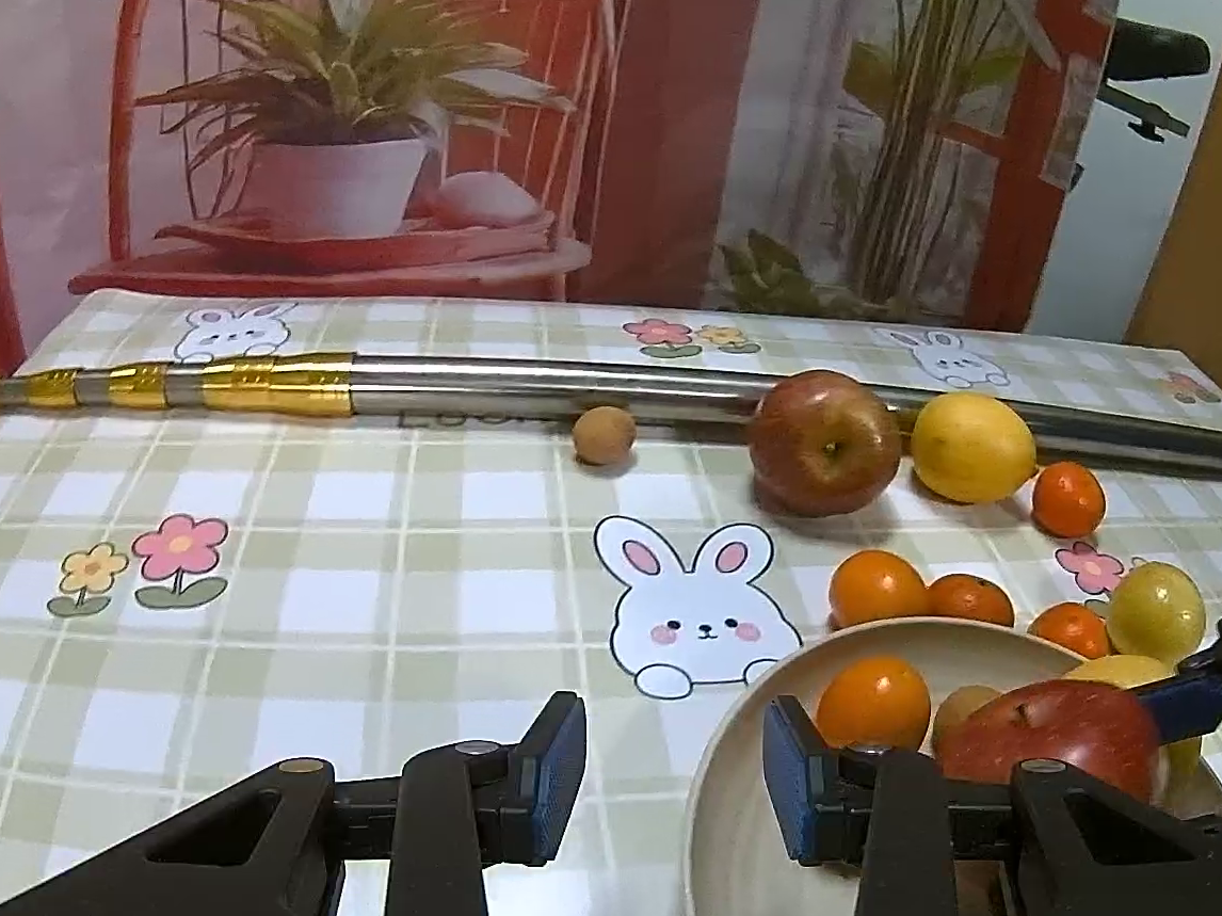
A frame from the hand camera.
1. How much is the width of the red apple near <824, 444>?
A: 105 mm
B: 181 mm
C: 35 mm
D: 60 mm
D
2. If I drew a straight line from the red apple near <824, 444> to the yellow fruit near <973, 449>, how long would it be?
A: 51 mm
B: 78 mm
B
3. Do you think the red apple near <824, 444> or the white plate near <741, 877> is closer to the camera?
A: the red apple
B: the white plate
B
